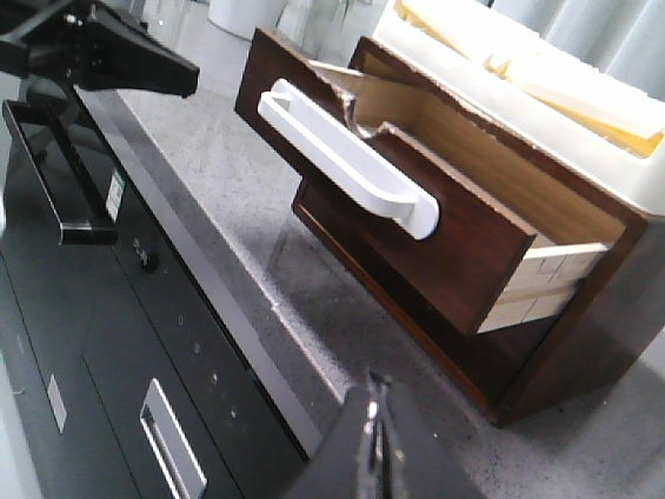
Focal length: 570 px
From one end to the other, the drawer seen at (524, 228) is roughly 333 mm.
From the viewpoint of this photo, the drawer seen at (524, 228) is 324 mm away.
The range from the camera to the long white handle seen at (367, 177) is 402 mm.
